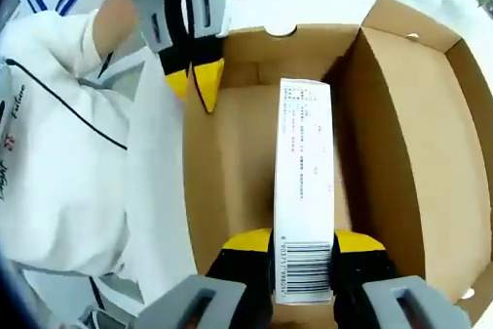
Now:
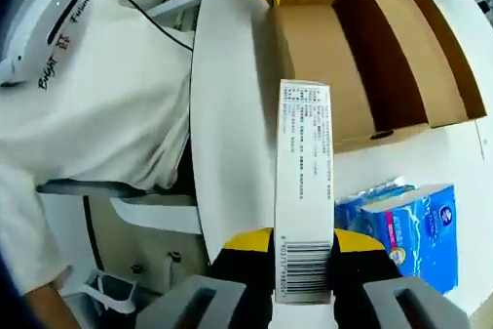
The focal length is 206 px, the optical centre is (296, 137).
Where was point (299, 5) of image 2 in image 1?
[266, 84]
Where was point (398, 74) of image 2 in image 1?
[407, 250]
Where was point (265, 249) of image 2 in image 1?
on the gripper
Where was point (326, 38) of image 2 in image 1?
hidden
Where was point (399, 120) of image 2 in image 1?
hidden
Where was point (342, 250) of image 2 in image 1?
on the gripper
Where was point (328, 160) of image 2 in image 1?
moved
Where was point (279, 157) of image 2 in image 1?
moved
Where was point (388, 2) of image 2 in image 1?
[415, 91]
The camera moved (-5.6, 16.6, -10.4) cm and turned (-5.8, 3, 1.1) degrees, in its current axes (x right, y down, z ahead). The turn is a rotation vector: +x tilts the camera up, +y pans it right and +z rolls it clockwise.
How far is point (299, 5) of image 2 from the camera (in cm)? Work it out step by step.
Match in image 1: (266, 84)
Lens distortion: too large to triangulate
Depth ≈ 33.7 cm
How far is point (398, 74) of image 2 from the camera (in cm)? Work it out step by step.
Match in image 1: (407, 250)
Lens distortion: too large to triangulate
Depth ≈ 25.2 cm
